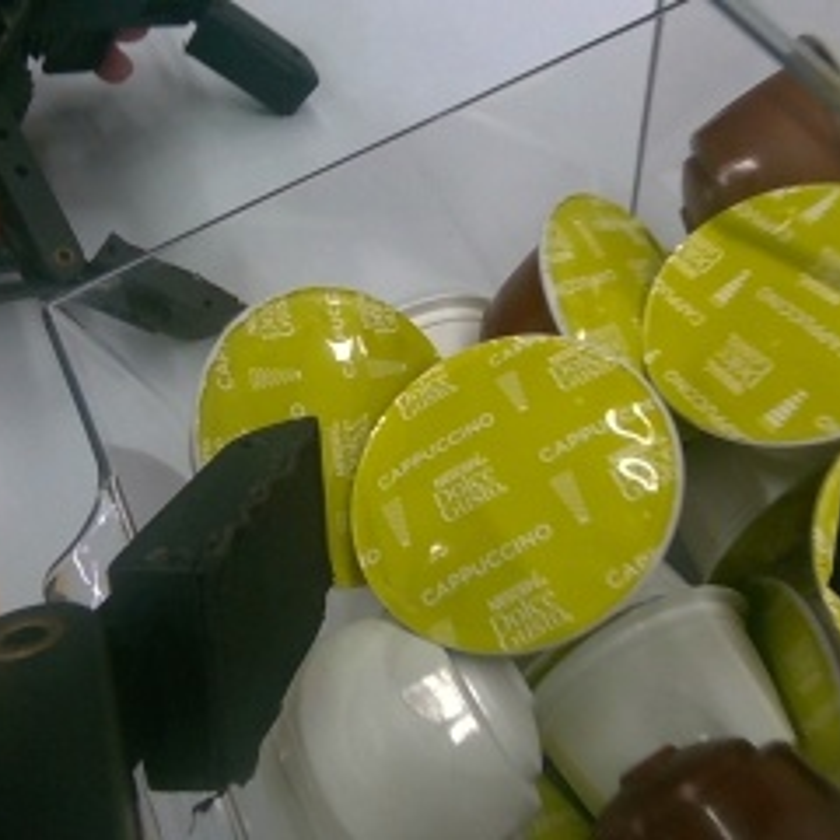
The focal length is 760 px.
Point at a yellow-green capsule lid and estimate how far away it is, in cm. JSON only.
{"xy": [519, 477], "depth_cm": 11.6}
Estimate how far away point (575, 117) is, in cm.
14.8
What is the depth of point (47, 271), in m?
0.192
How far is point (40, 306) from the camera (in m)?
0.244
